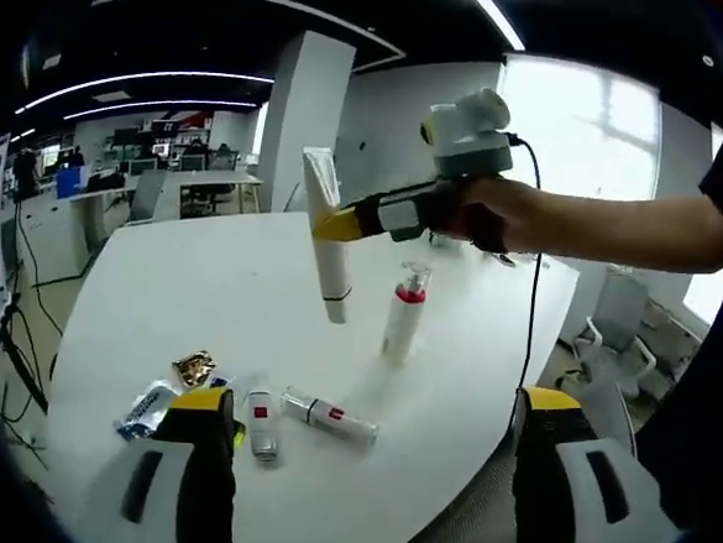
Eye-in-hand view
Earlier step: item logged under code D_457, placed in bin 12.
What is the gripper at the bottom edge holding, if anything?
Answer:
The gripper at the bottom edge is open and isn't holding anything.
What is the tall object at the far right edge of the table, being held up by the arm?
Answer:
A white tube
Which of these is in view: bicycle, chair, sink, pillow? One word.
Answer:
Chair
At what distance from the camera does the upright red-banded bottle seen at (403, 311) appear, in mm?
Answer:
Roughly 367 mm.
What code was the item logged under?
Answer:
The item was logged under code D_457.
